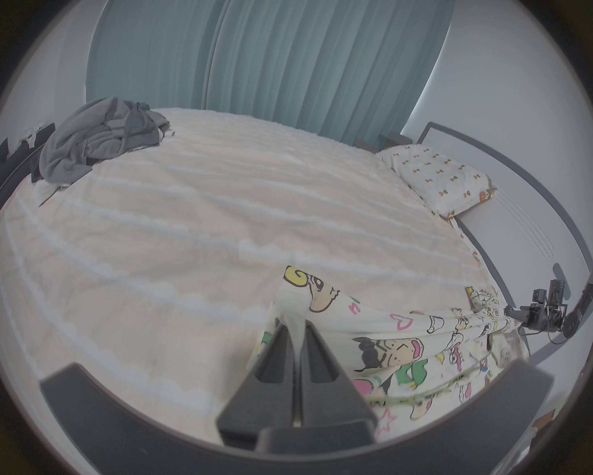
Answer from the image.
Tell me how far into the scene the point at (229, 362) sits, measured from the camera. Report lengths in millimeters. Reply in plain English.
99mm from the camera.

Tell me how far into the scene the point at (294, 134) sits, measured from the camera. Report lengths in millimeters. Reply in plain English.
709mm from the camera.

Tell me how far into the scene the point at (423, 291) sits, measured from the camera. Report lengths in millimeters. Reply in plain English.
204mm from the camera.

